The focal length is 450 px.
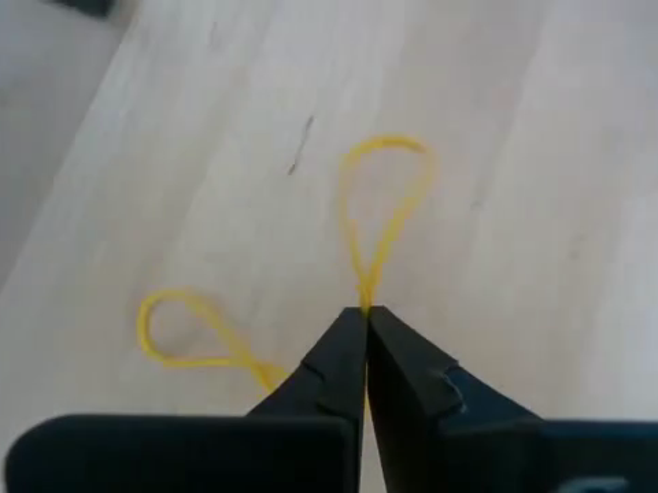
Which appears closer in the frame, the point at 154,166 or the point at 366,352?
the point at 366,352

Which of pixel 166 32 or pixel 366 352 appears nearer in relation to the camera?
pixel 366 352

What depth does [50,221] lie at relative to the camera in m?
0.147

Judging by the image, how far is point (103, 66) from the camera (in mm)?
155

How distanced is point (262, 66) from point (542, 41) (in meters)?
0.103

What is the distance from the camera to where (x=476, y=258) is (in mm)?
152

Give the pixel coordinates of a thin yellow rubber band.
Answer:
(384,193)

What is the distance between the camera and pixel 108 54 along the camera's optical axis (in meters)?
0.156

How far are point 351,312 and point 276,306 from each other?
50 mm

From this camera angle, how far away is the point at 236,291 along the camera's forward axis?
0.147 meters

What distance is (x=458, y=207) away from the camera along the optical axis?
15.4 centimetres

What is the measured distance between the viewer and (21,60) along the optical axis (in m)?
0.154

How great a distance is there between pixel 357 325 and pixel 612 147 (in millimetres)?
128

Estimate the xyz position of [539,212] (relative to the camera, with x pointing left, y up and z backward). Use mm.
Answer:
(-73, 12, -156)

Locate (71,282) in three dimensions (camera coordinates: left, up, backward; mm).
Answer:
(85, -12, -144)

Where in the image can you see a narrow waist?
(366, 301)

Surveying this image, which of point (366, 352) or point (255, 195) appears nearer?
point (366, 352)

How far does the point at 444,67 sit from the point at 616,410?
0.432 feet

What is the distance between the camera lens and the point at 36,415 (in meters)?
0.138
